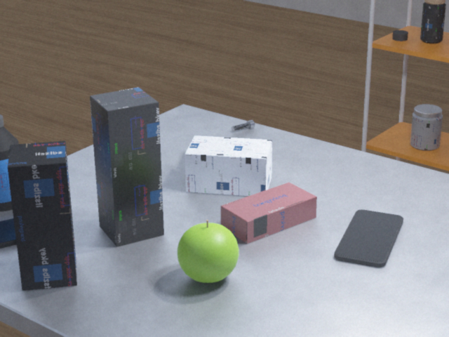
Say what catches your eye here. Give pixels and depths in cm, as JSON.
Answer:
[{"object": "box", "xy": [128, 165], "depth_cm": 120.9}]

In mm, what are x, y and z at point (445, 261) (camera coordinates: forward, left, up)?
(1206, -300, -126)

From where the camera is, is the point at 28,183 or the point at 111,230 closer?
the point at 28,183

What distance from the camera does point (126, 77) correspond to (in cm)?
421.2

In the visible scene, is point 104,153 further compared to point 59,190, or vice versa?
point 104,153

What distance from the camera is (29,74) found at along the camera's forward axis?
4.262m

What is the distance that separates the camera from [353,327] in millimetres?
1068

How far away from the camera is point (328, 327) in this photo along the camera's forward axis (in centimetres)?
106.8

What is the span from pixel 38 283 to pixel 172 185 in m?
0.345

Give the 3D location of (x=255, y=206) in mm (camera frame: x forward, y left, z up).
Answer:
(1281, -45, -55)

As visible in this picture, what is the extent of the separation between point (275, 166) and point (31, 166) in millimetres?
525

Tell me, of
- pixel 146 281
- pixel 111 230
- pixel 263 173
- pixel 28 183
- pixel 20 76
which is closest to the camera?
pixel 28 183

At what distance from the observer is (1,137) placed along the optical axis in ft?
4.329

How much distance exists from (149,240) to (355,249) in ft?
0.948

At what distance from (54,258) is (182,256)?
0.164m

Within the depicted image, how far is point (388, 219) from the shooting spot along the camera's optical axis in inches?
51.22

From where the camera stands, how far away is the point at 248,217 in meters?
1.251

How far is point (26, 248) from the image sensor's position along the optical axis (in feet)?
3.686
